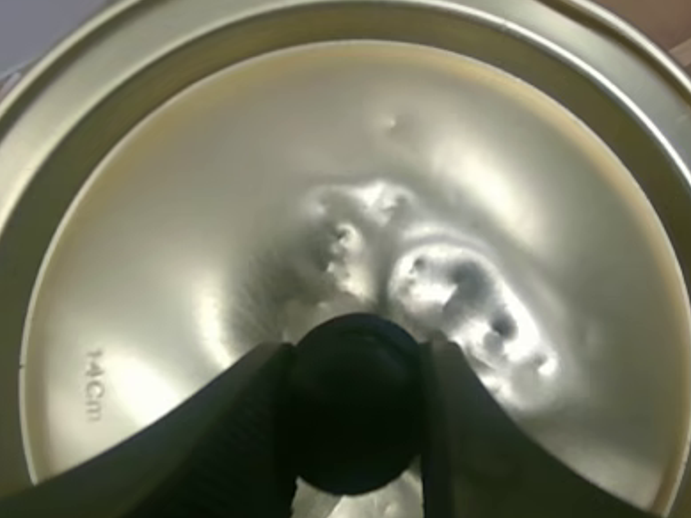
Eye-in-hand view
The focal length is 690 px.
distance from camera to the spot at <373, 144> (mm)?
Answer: 153
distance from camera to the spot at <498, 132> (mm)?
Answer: 151
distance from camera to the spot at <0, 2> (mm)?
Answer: 304
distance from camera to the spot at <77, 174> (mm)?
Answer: 159
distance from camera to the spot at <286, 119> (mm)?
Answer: 156
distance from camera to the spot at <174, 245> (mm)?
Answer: 157
